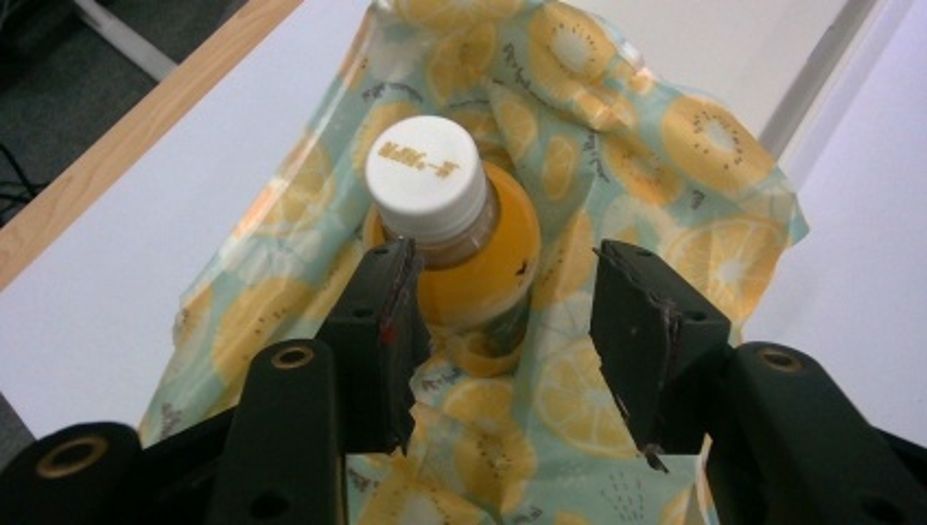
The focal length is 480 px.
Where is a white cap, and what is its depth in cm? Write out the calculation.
Location: (427, 178)
Opposite edges: (403, 120), (450, 238)
Size in the image = sqrt((450 - 403)^2 + (238 - 120)^2) = 127 px
True size: about 3.3 cm
Distance from the camera = focal length * true size / size in the image = 480 * 3.3 / 127 = 12.5 cm
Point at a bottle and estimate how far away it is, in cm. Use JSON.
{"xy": [451, 202], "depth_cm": 11.6}
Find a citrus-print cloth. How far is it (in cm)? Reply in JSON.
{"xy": [641, 169], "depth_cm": 22.1}
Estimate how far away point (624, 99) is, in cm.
20.9
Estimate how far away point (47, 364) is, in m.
0.30
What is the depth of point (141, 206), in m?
0.34
